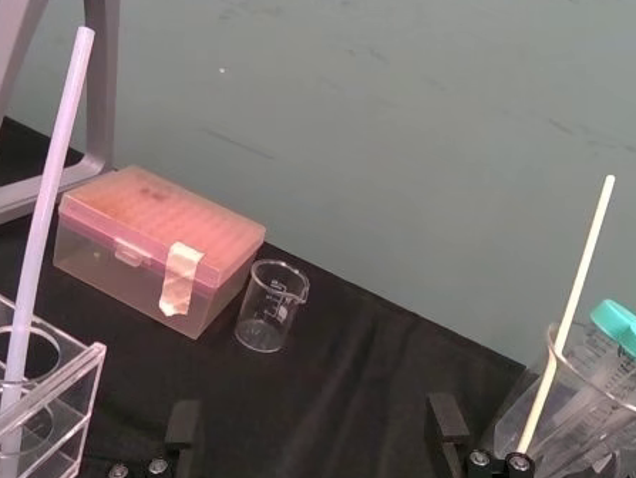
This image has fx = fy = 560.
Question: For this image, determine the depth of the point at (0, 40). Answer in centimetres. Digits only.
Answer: 32.0

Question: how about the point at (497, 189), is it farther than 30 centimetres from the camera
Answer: yes

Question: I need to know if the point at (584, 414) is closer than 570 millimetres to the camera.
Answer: yes

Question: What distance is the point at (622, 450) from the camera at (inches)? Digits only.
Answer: 12.0

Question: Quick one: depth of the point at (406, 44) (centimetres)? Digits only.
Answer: 67.3

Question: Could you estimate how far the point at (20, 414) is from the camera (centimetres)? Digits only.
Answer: 18.0

